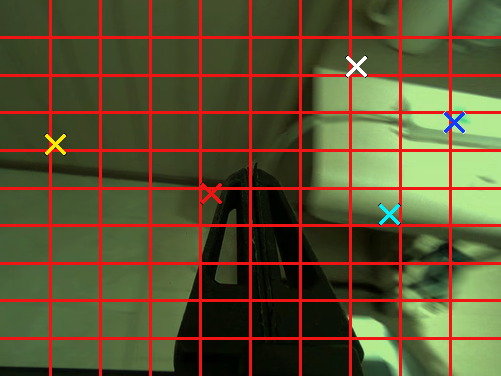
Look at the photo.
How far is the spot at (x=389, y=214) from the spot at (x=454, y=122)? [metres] 0.15
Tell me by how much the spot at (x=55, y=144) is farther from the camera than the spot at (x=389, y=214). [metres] 0.50
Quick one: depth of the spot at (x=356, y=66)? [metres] 0.51
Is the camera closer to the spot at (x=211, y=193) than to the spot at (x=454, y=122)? Nope.
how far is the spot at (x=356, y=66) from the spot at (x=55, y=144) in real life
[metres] 0.83
